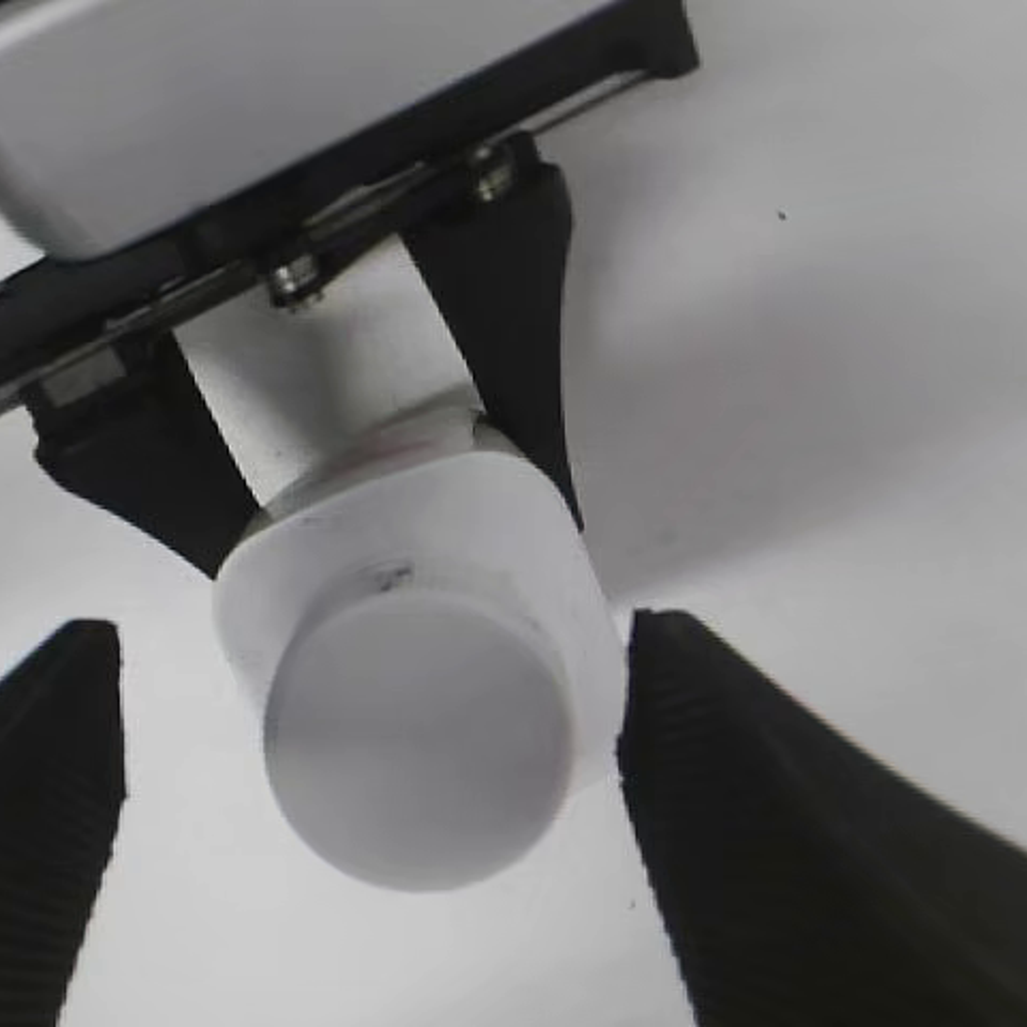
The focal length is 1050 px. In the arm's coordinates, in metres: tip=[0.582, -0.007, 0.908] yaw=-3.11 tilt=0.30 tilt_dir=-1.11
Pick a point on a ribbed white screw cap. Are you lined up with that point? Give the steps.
Ribbed white screw cap: at (416, 739)
Spot straight below the gripper: (381, 675)
Gap right in the image ≈ 0.004 m
Gap up in the image ≈ -0.008 m
Image right, in the arm's axes = (cos(yaw), sin(yaw)) = (cos(-3.11), sin(-3.11)) = (-1.000, -0.032)
Image up, in the arm's axes = (-sin(yaw), cos(yaw)) = (0.032, -1.000)
Move = gap right × image right + gap up × image up = 0.004 × (-1.000, -0.032) + (-0.008) × (0.032, -1.000) = (-0.004, 0.008) m
New position = tip + move = (0.582, -0.007) + (-0.004, 0.008) = (0.578, 0.001) m
Length of the move = √((-0.004)² + 0.008²) = 0.009 m
Lined up (within 0.02 m)? 0.009 < 0.02, so yes
